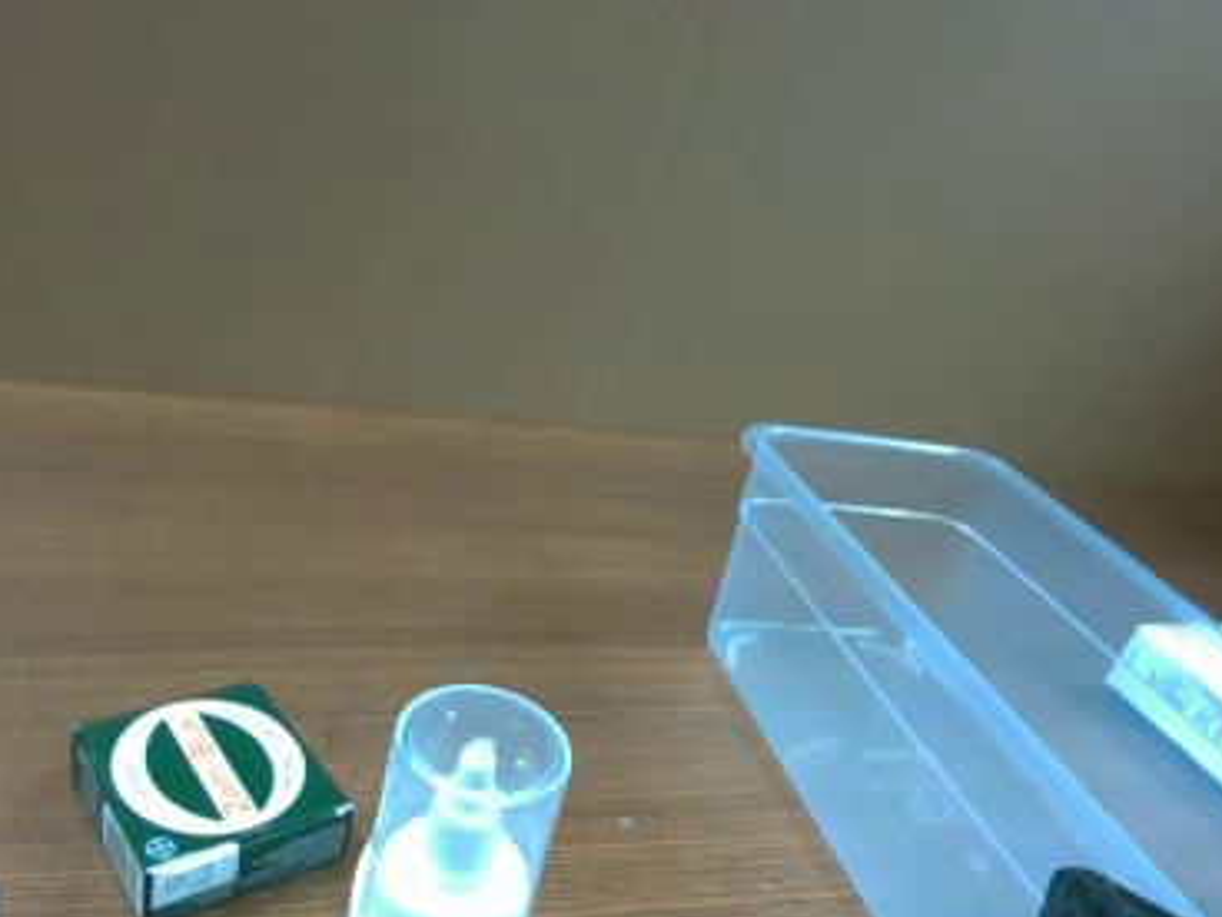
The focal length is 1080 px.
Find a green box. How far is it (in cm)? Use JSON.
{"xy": [210, 799], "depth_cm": 31.1}
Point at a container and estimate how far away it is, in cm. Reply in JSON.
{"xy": [861, 576], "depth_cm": 36.8}
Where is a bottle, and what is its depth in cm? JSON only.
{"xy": [476, 772], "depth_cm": 17.6}
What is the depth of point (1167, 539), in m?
0.722
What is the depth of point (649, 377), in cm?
66.5
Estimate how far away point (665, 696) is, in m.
0.445
